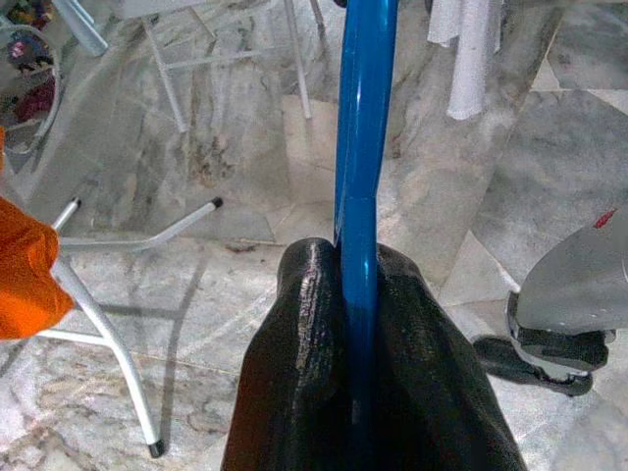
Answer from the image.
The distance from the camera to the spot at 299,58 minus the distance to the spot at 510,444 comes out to 95.9 centimetres.
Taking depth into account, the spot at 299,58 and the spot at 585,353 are 90.3 centimetres apart.
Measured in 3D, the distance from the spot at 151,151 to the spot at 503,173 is 96.3 centimetres.
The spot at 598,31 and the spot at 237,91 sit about 97.4 centimetres from each other.
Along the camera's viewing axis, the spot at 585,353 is 36.7 centimetres out.
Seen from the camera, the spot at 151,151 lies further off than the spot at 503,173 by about 27.9 centimetres.
